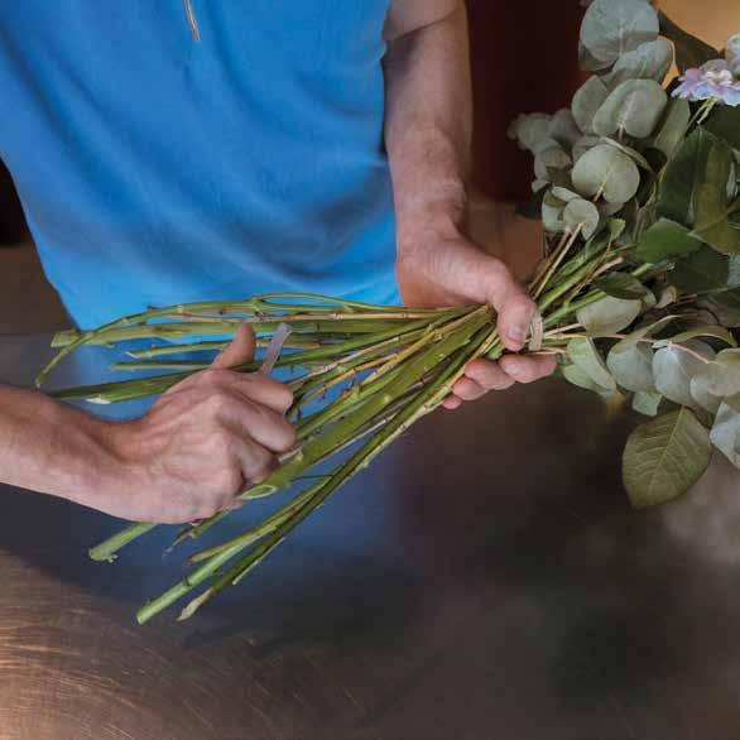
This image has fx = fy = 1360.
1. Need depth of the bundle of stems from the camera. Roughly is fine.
The bundle of stems sits about 84 centimeters away.
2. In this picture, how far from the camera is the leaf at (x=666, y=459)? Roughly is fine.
Depth: 82 centimeters.
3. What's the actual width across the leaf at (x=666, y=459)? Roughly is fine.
Somewhere near 5 centimeters.
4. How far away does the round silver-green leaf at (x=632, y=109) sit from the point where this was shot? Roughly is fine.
Approximately 82 centimeters.
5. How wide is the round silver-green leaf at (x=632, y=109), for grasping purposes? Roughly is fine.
5 centimeters, roughly.
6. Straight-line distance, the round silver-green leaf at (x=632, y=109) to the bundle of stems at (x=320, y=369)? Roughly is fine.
That's roughly 25 centimeters.
